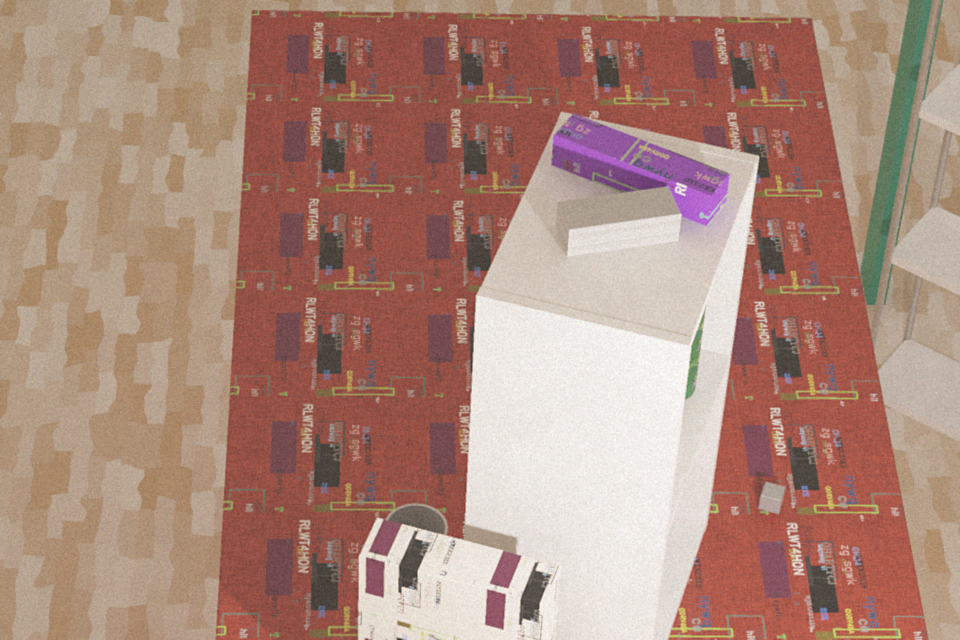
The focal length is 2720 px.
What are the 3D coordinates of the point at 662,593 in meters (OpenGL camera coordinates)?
(0.207, -0.311, -3.090)

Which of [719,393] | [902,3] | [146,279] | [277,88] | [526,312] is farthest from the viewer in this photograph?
[902,3]

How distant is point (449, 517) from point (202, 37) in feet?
7.623

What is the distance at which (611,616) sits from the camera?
288.6 centimetres

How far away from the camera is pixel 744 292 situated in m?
3.480

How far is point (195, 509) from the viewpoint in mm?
4408

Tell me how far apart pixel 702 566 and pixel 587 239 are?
614 mm

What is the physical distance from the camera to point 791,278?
11.493ft

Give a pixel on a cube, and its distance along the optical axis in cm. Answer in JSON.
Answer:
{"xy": [771, 497], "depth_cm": 318.9}

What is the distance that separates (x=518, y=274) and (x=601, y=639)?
1.555 ft

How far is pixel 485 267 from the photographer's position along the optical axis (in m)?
3.496

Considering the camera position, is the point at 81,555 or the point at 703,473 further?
the point at 81,555

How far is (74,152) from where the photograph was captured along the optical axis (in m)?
5.043

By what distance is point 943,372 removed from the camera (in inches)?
184.29

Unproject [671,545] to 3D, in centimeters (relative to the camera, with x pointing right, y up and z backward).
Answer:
(22.1, -26.1, -314.4)

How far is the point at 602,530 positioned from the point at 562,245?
0.314 metres

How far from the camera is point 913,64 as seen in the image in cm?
444.6

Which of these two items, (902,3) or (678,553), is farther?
(902,3)
